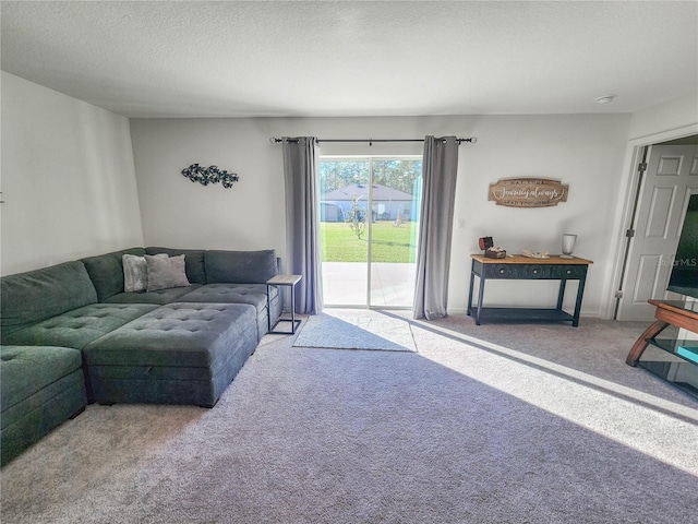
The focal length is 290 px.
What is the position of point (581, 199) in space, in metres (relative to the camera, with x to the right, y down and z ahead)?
(2.82, -0.76, 3.48)

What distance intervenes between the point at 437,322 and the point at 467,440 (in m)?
1.85

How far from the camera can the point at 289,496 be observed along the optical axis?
1427 millimetres

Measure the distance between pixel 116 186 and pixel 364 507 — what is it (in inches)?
158

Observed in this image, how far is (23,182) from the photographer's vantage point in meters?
2.43

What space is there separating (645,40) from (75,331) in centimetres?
431

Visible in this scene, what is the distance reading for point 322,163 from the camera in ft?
12.2

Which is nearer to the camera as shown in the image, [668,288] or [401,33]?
[401,33]

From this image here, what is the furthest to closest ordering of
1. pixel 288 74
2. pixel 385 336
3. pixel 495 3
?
pixel 385 336 > pixel 288 74 > pixel 495 3

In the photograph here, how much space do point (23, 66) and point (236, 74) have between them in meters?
1.57

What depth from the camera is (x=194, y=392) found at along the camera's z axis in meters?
2.01

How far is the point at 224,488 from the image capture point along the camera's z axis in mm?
1458

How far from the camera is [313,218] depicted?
354cm

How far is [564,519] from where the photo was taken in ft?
4.35

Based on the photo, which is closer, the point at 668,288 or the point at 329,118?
the point at 668,288

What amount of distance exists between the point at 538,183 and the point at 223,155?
387 cm

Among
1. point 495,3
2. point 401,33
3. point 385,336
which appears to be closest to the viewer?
point 495,3

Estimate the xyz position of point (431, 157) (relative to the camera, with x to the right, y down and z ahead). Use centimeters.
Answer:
(96, -121, 334)

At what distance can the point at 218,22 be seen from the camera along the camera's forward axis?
1662 mm

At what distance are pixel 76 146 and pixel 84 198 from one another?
506 millimetres

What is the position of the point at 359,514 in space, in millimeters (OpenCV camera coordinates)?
(48, 1179, 1343)

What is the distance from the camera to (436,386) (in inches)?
90.2

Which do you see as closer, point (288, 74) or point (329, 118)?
point (288, 74)
